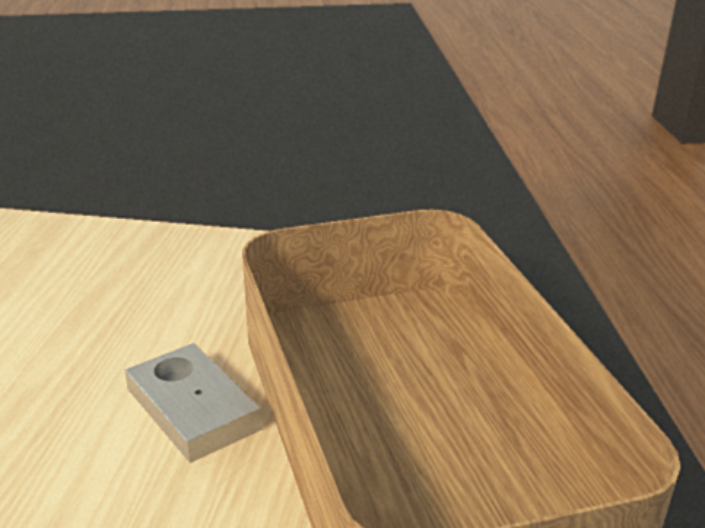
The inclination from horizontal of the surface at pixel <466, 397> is 0°.
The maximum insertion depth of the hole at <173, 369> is 1 centimeter.
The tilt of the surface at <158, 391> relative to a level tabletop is 1°.
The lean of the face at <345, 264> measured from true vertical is 0°.
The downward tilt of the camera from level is 31°.
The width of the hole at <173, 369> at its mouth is 2 centimeters.
